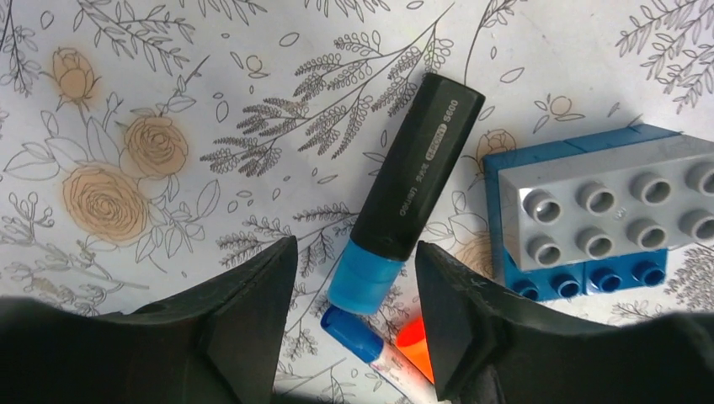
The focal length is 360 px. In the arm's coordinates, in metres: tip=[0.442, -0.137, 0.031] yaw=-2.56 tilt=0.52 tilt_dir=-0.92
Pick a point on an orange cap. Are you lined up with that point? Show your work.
Orange cap: pixel (412, 336)
Where the gripper would land: (353, 248)
Offset right in the picture ≈ 0.029 m
Offset up in the picture ≈ -0.053 m
Picture right, in the arm's axes = (cos(yaw), sin(yaw)) = (cos(-2.56), sin(-2.56)) = (-0.836, -0.549)
Picture up, in the arm's axes = (-sin(yaw), cos(yaw)) = (0.549, -0.836)
Move = offset right × picture right + offset up × picture up = 0.029 × (-0.836, -0.549) + (-0.053) × (0.549, -0.836) = (-0.053, 0.028) m
Goal = tip + move = (0.442, -0.137) + (-0.053, 0.028) = (0.389, -0.109) m
Length of the move = √((-0.053)² + 0.028²) = 0.060 m
Lined up (within 0.02 m)? 0.060 ≥ 0.02, so no
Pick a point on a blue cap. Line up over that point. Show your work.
Blue cap: pixel (365, 273)
Where the gripper would land: (353, 248)
Offset right in the picture ≈ 0.005 m
Offset up in the picture ≈ -0.012 m
Picture right, in the arm's axes = (cos(yaw), sin(yaw)) = (cos(-2.56), sin(-2.56)) = (-0.836, -0.549)
Picture up, in the arm's axes = (-sin(yaw), cos(yaw)) = (0.549, -0.836)
Move = offset right × picture right + offset up × picture up = 0.005 × (-0.836, -0.549) + (-0.012) × (0.549, -0.836) = (-0.011, 0.007) m
Goal = tip + move = (0.442, -0.137) + (-0.011, 0.007) = (0.431, -0.130) m
Length of the move = √((-0.011)² + 0.007²) = 0.013 m
Lined up already (within 0.02 m)? 0.013 < 0.02, so yes
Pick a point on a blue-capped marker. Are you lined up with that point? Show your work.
Blue-capped marker: pixel (432, 135)
Where the gripper would land: (353, 248)
Offset right in the picture ≈ 0.029 m
Offset up in the picture ≈ 0.048 m
Picture right, in the arm's axes = (cos(yaw), sin(yaw)) = (cos(-2.56), sin(-2.56)) = (-0.836, -0.549)
Picture up, in the arm's axes = (-sin(yaw), cos(yaw)) = (0.549, -0.836)
Move = offset right × picture right + offset up × picture up = 0.029 × (-0.836, -0.549) + 0.048 × (0.549, -0.836) = (0.002, -0.056) m
Goal = tip + move = (0.442, -0.137) + (0.002, -0.056) = (0.444, -0.193) m
Length of the move = √(0.002² + (-0.056)²) = 0.056 m
Lined up (within 0.02 m)? 0.056 ≥ 0.02, so no
